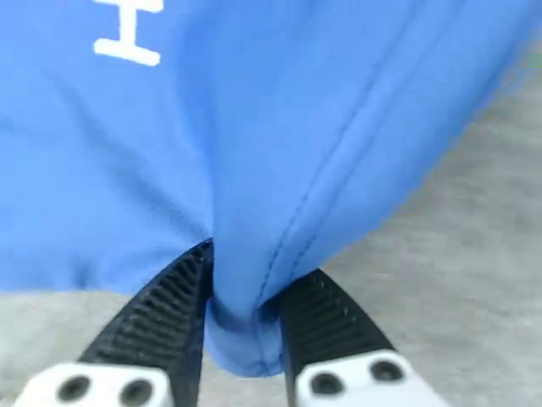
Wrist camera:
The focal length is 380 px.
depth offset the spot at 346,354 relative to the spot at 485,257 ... -7.7cm
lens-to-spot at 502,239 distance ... 15.7cm
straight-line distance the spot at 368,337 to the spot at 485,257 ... 10.0cm
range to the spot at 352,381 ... 7.3cm
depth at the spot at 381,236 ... 16.2cm
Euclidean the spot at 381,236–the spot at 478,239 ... 3.9cm
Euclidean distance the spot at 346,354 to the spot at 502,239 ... 10.8cm
